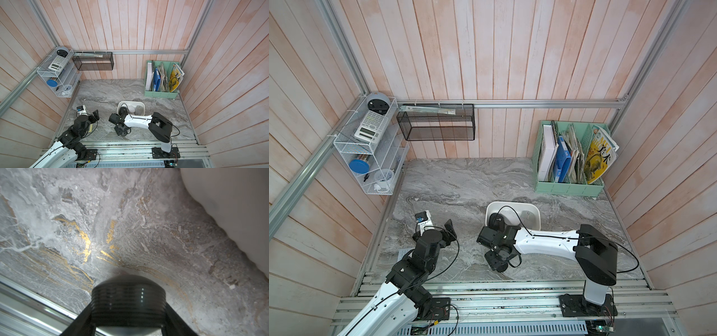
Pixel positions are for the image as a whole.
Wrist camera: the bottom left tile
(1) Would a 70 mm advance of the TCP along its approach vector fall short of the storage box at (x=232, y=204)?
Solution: nope
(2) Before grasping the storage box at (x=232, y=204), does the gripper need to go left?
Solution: nope
